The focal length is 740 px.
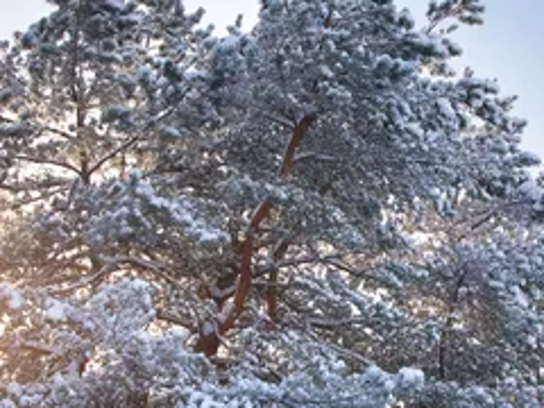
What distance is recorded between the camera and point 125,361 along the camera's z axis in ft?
26.2

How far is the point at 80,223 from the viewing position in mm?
10070

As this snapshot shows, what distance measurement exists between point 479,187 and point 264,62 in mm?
3378

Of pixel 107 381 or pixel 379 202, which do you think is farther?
pixel 379 202

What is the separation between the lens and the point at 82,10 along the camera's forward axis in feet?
30.6

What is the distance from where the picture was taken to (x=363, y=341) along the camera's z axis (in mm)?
10619

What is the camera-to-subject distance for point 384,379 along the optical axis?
23.9 feet

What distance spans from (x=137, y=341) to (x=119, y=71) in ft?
12.6

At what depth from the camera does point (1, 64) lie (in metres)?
10.7

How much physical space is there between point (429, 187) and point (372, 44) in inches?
76.1

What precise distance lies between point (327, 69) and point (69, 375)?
173 inches

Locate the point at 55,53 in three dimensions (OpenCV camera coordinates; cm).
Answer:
(-258, -181, 968)

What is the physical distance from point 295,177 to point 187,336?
2.51 meters

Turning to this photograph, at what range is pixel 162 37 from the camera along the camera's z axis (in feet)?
36.4

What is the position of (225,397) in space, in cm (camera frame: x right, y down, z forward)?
(-46, 196, 747)

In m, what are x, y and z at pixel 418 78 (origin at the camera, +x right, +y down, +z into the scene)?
(1.80, -1.54, 9.04)

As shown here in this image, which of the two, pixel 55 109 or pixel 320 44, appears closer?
pixel 320 44

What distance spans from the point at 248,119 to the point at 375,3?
7.04 feet

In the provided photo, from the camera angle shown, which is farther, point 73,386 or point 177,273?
point 177,273

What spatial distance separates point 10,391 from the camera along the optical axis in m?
8.23

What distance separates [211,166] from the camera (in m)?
10.2
